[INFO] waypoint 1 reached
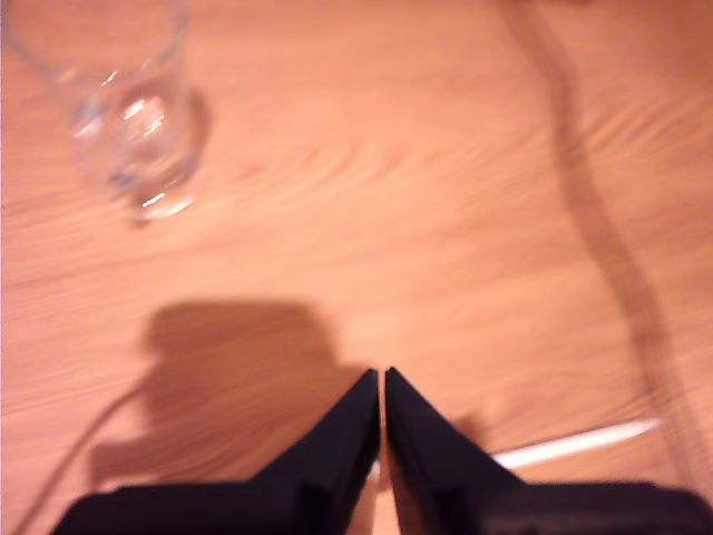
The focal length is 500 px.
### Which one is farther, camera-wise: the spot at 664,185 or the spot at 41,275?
The spot at 664,185.

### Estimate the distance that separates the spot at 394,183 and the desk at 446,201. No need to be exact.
4 cm.

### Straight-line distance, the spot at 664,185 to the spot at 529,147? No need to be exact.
11 cm.

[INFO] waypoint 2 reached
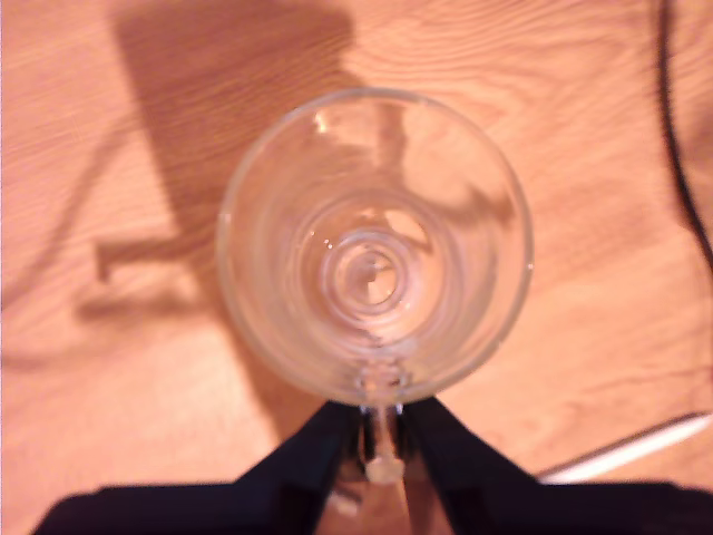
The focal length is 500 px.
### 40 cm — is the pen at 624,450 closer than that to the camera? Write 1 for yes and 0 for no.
1

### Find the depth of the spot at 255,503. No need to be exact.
6 cm.

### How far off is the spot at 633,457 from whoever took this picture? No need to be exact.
27 cm.

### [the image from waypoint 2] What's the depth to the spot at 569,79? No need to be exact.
26 cm.

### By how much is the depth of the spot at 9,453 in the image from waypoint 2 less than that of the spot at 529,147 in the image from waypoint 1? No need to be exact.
13 cm.

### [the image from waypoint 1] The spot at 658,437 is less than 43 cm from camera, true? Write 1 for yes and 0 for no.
1

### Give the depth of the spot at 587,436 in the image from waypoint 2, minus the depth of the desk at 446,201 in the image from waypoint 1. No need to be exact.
-5 cm.

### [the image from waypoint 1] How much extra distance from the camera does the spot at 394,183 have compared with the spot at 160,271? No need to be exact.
5 cm.

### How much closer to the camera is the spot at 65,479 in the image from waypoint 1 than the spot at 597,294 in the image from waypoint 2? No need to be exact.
4 cm.

